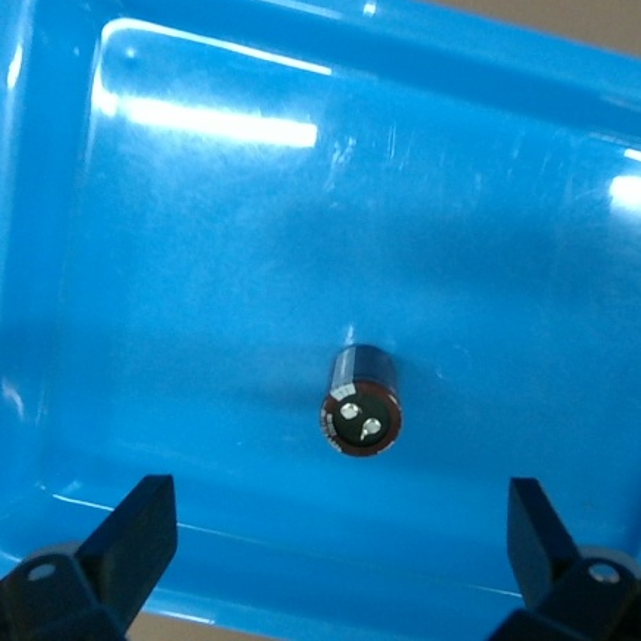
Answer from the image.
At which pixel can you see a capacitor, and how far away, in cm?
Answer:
(363, 404), 20.6 cm
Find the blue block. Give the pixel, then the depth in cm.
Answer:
This image doesn't seem to have a blue block in it.
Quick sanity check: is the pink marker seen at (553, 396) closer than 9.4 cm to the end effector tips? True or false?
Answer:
This image doesn't seem to have a pink marker in it.
